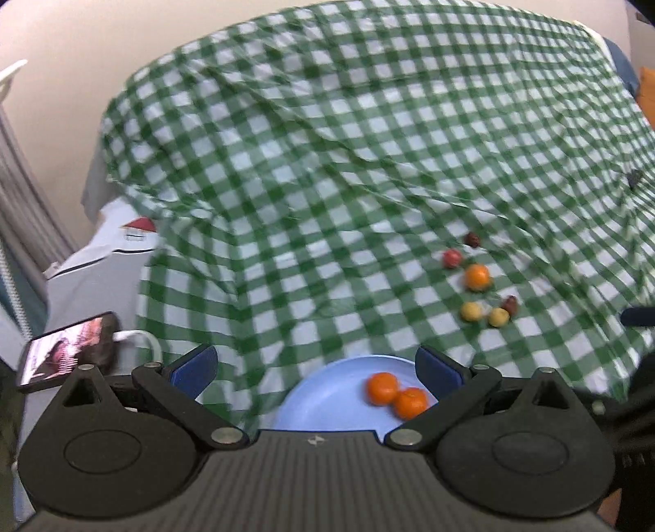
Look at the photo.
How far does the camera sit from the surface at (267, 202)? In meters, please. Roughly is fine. 0.56 metres.
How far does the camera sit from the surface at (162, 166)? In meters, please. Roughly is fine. 0.51 metres.
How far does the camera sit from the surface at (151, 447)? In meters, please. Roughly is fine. 0.05 metres.
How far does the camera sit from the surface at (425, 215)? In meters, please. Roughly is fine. 0.52 metres.
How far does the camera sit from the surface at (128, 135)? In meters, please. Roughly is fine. 0.47 metres.
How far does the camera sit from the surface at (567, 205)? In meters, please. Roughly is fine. 0.46 metres.
